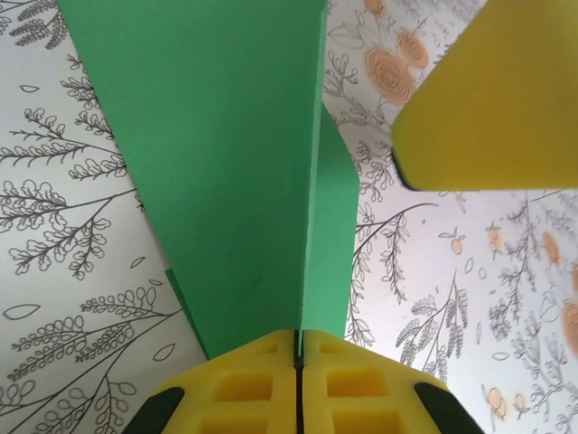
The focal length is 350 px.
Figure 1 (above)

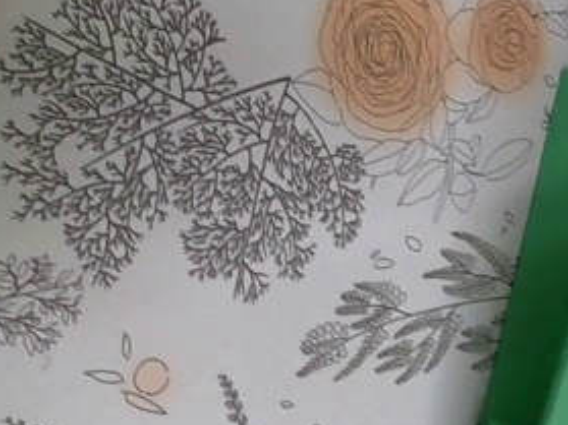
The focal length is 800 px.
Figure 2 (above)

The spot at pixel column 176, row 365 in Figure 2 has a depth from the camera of 159 millimeters.
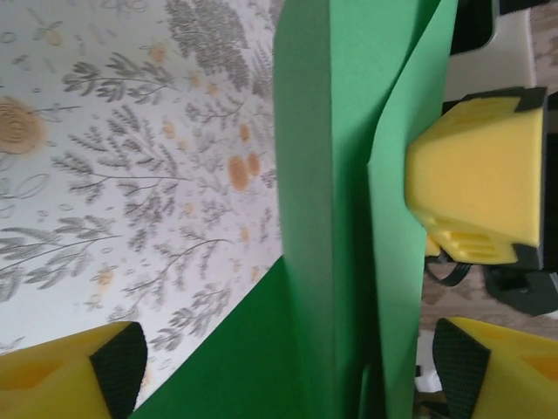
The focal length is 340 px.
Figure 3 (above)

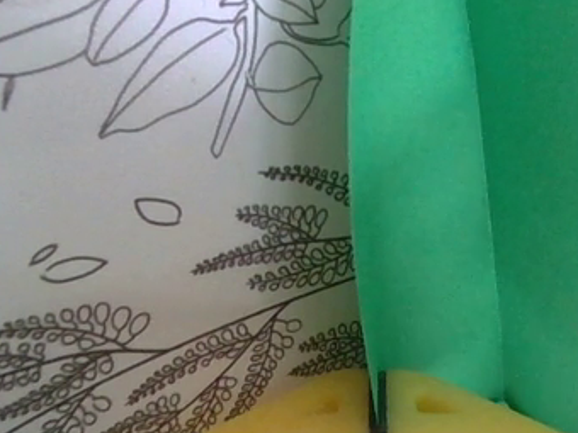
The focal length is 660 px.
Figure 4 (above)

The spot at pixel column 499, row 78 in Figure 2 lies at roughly 208 millimeters from the camera.
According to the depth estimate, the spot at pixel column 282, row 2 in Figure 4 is 74 millimeters from the camera.
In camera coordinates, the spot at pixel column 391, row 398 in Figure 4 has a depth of 81 millimeters.
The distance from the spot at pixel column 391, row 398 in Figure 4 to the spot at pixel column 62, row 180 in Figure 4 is 45 millimeters.
